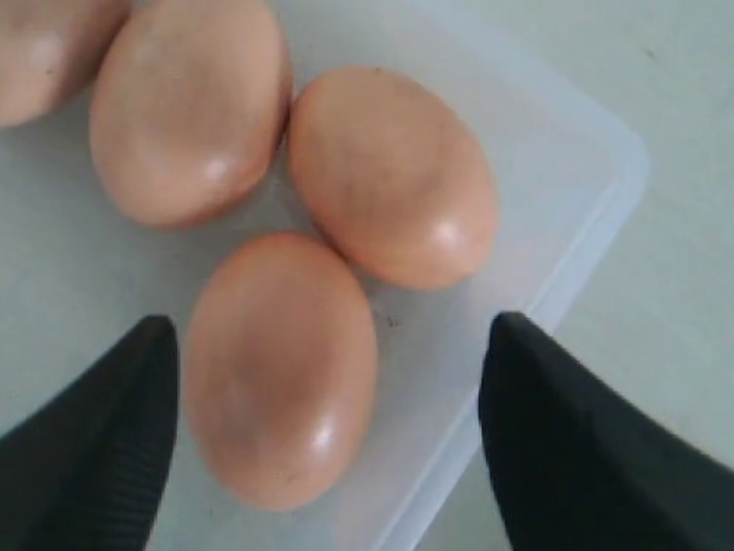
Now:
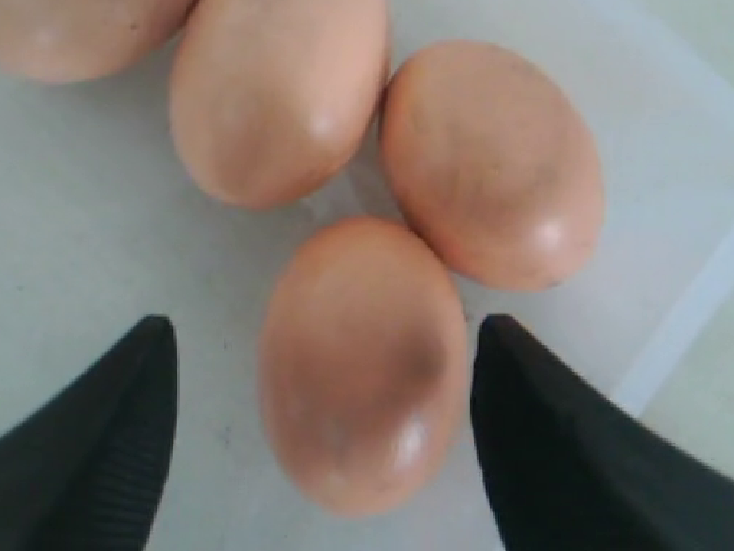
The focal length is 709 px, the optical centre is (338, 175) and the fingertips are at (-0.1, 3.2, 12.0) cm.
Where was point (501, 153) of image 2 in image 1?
[392, 165]
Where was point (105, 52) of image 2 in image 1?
[26, 98]
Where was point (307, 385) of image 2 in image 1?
[228, 388]
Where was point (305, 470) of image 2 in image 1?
[230, 464]
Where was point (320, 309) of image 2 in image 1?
[236, 317]
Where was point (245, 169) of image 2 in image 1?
[163, 195]
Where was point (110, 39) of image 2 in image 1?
[28, 86]
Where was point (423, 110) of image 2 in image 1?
[319, 132]
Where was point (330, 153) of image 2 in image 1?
[239, 176]
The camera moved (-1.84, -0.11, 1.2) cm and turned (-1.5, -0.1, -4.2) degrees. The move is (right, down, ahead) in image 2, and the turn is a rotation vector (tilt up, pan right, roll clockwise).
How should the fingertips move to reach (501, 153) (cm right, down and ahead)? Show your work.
Match in image 1: (392, 165)
Lens distortion: small
Corrected for the turn = (392, 165) rotated by (1.5, 0.1, 4.2) degrees = (395, 150)
Shift in x = 395 - 501 = -106 px
Pixels from centre = 395 - 338 = 57 px
Depth = (focal length · move right - pixels from centre · move ahead) / shift = (709 · (-1.84) - 57 · 1.2) / (-106) = (-1304.56 - 68.4) / (-106) = -1372.96 / (-106) = 13.0 cm
Right of the camera = (x - centre x) · depth / focal length = (501 - 338) · 13.0 / 709 = 3.0 cm
Down from the camera = (y - centre y) · depth / focal length = (153 - 175) · 13.0 / 709 = -0.4 cm
From the fingertips = (right, down, depth) - fingertips = (3.0, -0.4, 13.0) - (-0.1, 3.2, 12.0) = (3.1, -3.6, 1.0) cm
Between the fingers? no
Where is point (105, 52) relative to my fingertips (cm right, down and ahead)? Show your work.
Match in image 1: (26, 98)
Lens distortion: small
Corrected for the turn = (26, 98) rotated by (1.5, 0.1, 4.2) degrees = (34, 57)
Shift in x = 34 - 105 = -71 px
Pixels from centre = 34 - 338 = -304 px
Depth = (focal length · move right - pixels from centre · move ahead) / shift = (709 · (-1.84) - (-304) · 1.2) / (-71) = (-1304.56 - (-364.8)) / (-71) = -939.76 / (-71) = 13.2 cm
Right of the camera = (x - centre x) · depth / focal length = (105 - 338) · 13.2 / 709 = -4.3 cm
Down from the camera = (y - centre y) · depth / focal length = (52 - 175) · 13.2 / 709 = -2.3 cm
From the fingertips = (right, down, depth) - fingertips = (-4.3, -2.3, 13.2) - (-0.1, 3.2, 12.0) = (-4.2, -5.5, 1.2) cm
Between the fingers? no
